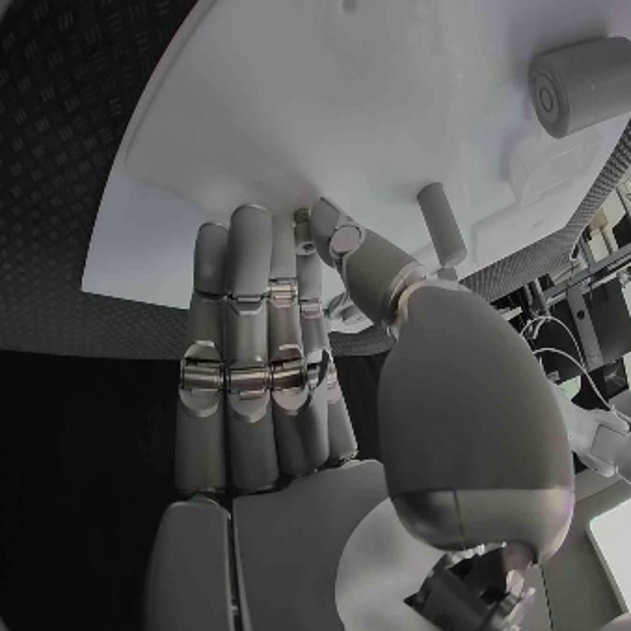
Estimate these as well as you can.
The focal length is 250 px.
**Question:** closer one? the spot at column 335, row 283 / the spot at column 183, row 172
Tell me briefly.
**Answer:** It's the spot at column 183, row 172.

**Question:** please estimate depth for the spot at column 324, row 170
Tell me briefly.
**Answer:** Close to 10.1cm.

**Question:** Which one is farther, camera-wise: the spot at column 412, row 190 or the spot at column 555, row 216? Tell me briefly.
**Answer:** the spot at column 555, row 216

